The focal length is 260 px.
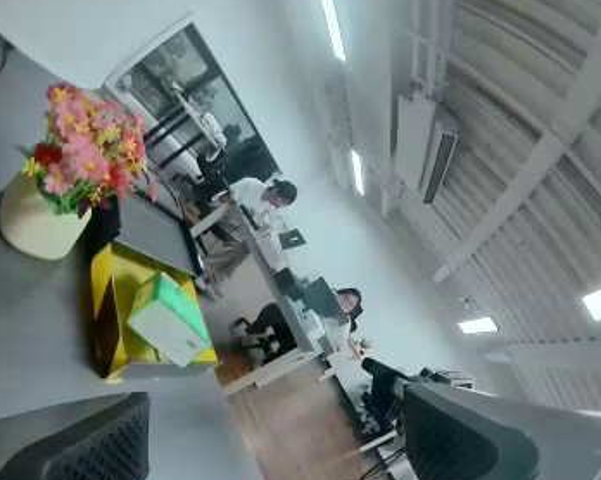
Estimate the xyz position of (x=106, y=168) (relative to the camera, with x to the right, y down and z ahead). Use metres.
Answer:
(-0.164, -0.064, 0.185)

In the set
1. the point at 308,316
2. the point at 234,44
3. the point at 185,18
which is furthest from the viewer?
the point at 234,44

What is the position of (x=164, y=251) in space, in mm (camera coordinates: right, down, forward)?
(-232, 18, 411)

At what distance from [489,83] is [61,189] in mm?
2287

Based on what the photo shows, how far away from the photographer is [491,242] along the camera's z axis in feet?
8.814

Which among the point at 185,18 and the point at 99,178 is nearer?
the point at 99,178

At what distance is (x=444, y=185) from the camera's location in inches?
119.29

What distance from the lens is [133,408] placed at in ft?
0.195

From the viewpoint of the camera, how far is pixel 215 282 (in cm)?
205.2

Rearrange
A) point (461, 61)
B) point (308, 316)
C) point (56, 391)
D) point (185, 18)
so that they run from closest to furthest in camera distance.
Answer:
point (56, 391)
point (308, 316)
point (461, 61)
point (185, 18)

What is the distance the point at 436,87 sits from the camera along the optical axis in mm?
1965

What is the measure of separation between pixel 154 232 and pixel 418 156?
2837 mm

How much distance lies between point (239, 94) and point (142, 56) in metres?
1.379

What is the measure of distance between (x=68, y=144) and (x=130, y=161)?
10.1 centimetres

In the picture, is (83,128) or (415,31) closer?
(83,128)

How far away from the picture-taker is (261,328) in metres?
1.929

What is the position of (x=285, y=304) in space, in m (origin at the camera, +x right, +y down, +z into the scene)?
(-0.073, 0.337, 1.324)

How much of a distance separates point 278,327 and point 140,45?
3.397 metres

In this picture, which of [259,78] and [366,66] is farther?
[259,78]

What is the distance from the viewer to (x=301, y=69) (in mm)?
3469

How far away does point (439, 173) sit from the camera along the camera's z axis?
2.606 m

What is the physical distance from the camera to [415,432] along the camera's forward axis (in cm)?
7.3

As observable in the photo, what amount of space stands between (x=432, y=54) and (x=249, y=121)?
2769 millimetres
